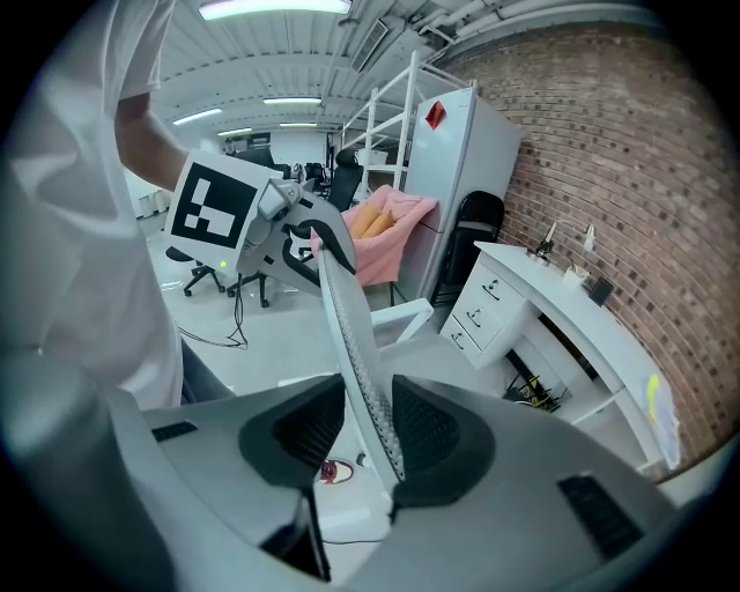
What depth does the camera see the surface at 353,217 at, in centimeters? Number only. 129.2
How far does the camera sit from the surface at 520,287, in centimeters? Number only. 59.7
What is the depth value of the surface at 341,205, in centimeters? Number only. 157.5
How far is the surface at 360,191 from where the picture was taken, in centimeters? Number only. 221.7
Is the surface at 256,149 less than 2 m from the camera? yes
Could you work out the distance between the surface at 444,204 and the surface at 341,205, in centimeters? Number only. 102.3
